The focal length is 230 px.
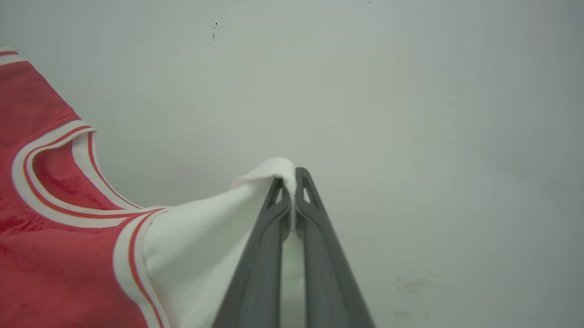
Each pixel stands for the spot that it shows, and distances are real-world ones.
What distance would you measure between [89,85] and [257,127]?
20.67 inches

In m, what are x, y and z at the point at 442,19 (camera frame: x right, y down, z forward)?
(0.265, -0.246, 0.374)

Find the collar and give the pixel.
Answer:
(55, 182)

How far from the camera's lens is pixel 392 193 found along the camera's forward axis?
1.573 feet

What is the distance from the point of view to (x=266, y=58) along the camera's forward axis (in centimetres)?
47.2

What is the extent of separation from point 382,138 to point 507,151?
8.91 inches

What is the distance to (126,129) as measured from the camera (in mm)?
616

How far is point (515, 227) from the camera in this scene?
0.430m

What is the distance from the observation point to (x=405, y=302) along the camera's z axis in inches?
20.90

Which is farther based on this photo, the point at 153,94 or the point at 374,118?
the point at 153,94

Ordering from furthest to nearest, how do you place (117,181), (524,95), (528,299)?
(117,181)
(528,299)
(524,95)

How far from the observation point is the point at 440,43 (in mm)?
384

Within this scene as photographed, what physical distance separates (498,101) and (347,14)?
31.6 cm

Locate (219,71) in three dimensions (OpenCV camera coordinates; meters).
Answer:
(-0.165, -0.207, 0.513)

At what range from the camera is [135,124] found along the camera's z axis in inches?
23.82

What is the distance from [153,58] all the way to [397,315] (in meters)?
0.891

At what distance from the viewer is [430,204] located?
0.464m

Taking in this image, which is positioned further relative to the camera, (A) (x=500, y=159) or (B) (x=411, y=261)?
(B) (x=411, y=261)
